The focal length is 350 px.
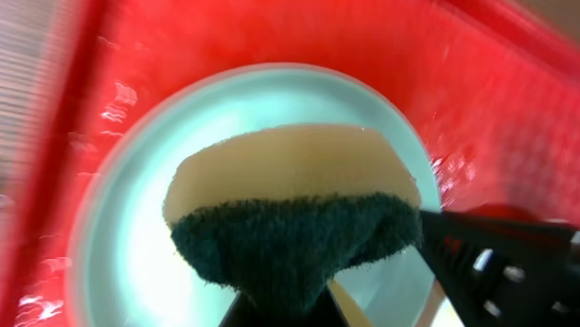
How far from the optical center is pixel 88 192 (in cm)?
15.8

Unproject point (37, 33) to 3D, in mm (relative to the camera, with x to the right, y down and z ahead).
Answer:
(-107, -55, 144)

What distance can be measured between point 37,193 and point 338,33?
0.545 feet

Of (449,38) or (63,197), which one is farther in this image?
(449,38)

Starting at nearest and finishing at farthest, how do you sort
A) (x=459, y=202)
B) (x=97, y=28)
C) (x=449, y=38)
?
(x=97, y=28) → (x=449, y=38) → (x=459, y=202)

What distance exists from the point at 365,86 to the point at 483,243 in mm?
102

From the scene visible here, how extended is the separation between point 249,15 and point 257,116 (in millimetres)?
50

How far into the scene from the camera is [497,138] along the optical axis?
0.244 meters

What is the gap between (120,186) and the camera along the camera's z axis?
0.162 m

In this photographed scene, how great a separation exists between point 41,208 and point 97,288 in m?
0.046

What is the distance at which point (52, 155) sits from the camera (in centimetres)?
15.2

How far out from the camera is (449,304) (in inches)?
9.53

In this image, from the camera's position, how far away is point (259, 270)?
0.061m

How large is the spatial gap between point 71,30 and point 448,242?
21.6cm

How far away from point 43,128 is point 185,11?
82 mm

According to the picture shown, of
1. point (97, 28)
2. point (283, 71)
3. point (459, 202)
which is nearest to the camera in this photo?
point (97, 28)

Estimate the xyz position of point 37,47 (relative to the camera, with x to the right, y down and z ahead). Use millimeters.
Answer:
(-107, -49, 145)

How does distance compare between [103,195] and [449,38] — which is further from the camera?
[449,38]

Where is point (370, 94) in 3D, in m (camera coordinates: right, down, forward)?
(0.046, -0.040, 0.201)

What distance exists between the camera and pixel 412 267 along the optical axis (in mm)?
230

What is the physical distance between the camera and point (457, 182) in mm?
237

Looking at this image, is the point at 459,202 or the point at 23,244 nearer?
the point at 23,244

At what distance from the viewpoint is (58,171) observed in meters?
0.153
